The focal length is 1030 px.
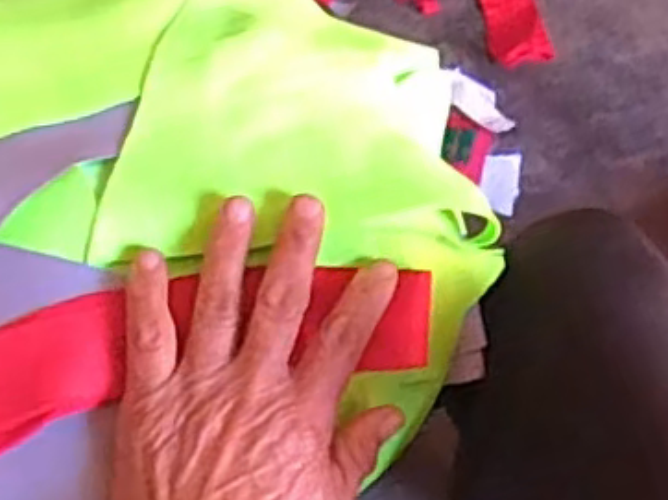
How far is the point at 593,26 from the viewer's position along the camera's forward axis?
41.17 inches

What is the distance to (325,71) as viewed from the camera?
1.528 ft

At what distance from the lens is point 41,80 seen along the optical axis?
1.465 feet

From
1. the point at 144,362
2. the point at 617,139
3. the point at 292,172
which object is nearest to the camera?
the point at 144,362

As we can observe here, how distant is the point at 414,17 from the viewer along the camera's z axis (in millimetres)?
1037

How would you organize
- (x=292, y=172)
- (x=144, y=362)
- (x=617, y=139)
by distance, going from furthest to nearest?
(x=617, y=139)
(x=292, y=172)
(x=144, y=362)

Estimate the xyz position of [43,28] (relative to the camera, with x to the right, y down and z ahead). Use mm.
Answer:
(-129, -98, 463)

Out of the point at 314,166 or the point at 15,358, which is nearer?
the point at 15,358

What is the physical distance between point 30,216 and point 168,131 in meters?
0.066

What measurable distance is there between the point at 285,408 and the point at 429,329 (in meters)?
0.085

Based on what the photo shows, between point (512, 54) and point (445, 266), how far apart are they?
63.8cm

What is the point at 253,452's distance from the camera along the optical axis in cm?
36.6

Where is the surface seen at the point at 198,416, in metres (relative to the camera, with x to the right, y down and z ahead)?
(-0.049, 0.060, 0.373)

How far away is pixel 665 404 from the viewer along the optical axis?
43.1 centimetres

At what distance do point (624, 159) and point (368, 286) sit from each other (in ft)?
2.082

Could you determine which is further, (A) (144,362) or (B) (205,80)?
(B) (205,80)

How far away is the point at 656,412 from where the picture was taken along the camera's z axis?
432 mm

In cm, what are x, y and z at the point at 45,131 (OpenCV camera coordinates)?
(-12.0, -4.9, 43.4)

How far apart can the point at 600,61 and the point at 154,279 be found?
2.419 ft

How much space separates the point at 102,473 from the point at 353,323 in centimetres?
10.9

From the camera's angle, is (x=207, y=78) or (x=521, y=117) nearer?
(x=207, y=78)

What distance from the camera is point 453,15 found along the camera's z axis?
1.045m

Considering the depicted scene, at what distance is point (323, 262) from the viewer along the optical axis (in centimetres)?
42.0
